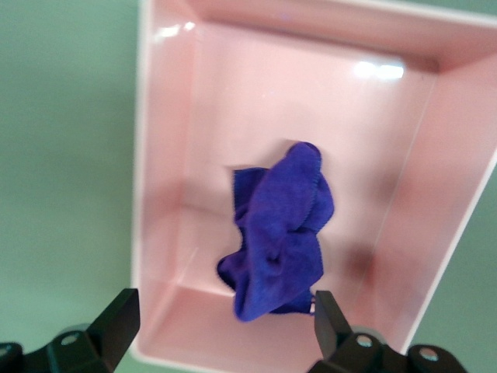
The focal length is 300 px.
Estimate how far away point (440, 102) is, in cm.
25.9
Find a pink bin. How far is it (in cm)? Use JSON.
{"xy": [435, 156], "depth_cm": 25.4}
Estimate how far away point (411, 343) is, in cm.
37.4
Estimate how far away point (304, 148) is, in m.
0.28
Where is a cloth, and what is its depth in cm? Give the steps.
Position in the image: (282, 229)
Edges: (261, 314), (292, 145)
Apparent size = √((292 − 261)² + (314 − 145)²) = 172 px
True size ≈ 16.6 cm
Distance from the camera = focal length × true size / apparent size = 300 × 16.6 / 172 = 29.0 cm
